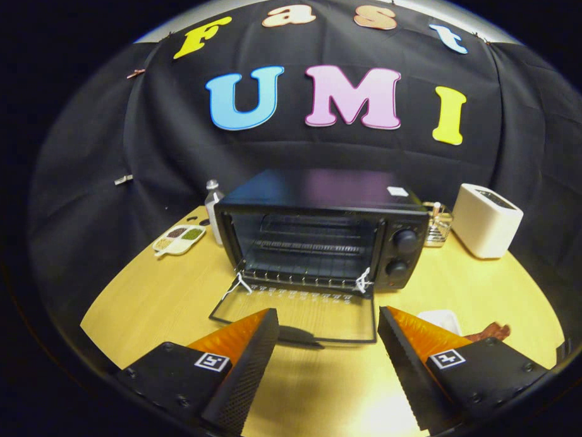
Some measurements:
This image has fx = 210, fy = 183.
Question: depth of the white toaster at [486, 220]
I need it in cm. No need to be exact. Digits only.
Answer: 32

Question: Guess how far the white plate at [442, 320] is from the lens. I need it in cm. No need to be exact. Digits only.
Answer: 21

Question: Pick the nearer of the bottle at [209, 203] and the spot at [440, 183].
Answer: bottle at [209, 203]

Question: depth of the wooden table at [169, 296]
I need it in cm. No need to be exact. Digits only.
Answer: 38

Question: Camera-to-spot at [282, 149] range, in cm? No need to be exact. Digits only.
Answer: 76

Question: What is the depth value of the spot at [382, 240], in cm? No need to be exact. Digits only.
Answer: 28

